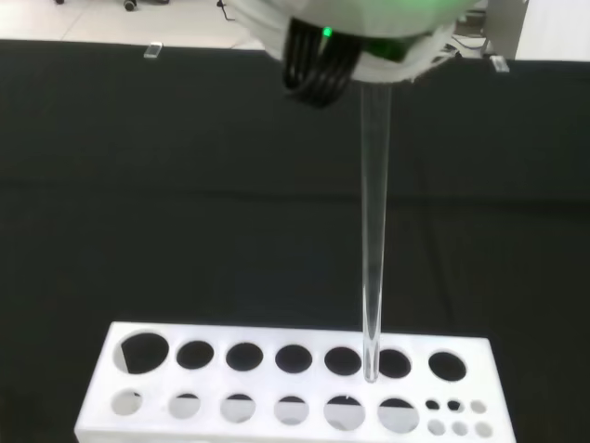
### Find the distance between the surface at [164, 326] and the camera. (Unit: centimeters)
It's 34.2cm away.

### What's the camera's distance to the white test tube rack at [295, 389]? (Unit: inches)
The white test tube rack at [295, 389] sits about 12.3in away.

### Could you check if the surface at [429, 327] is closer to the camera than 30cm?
nope

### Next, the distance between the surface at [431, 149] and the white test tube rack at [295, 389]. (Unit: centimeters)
Just about 40.9cm.

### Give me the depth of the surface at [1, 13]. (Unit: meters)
Maybe 2.652m.

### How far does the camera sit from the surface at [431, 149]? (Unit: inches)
Around 25.5in.

